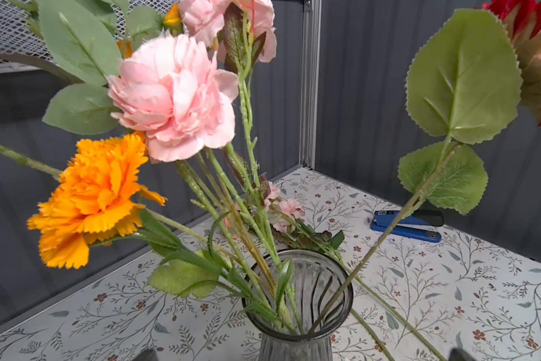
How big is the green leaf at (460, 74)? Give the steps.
Physical span ~ 7.4 cm
Endpoints: (427, 43), (510, 121)
Span in the image = sqrt((510 - 427)**2 + (121 - 43)**2) = 114 px
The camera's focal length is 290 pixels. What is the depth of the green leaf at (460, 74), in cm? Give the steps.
Depth = focal length * physical span / span in the image = 290 * 7.4 / 114 = 18.8 cm
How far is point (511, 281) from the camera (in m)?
0.554
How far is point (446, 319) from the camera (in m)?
0.483
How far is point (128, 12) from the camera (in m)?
0.199
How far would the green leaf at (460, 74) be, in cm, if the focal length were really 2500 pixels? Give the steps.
Depth = focal length * physical span / span in the image = 2500 * 7.4 / 114 = 162.3 cm
